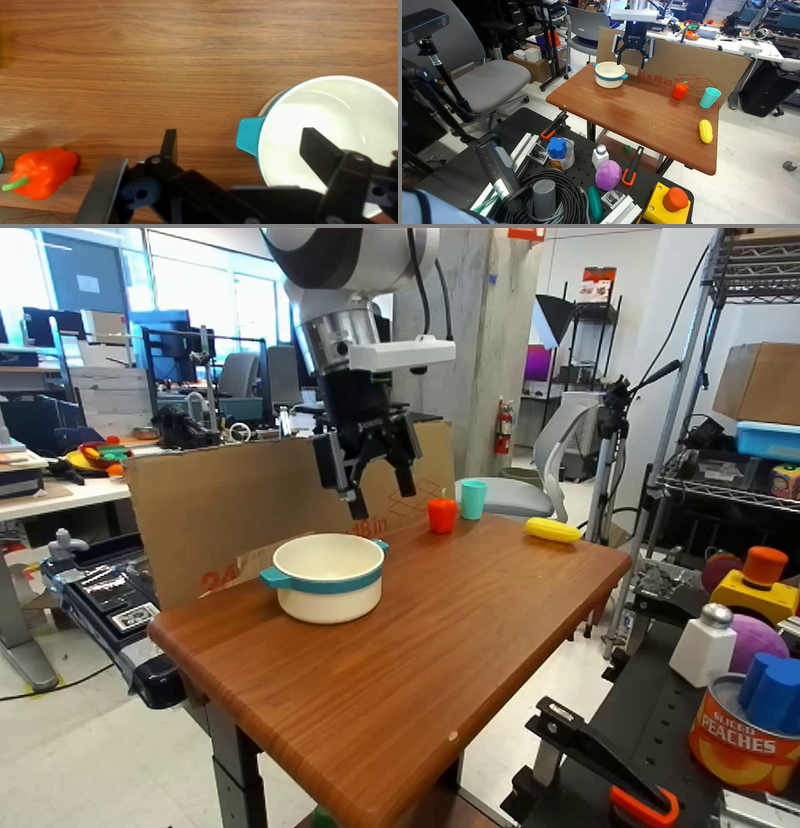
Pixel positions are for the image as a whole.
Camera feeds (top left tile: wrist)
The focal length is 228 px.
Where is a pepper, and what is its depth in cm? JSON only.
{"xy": [47, 171], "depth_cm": 23.6}
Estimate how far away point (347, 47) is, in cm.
25.4
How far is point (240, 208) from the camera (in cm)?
7.4
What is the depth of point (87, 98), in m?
0.29
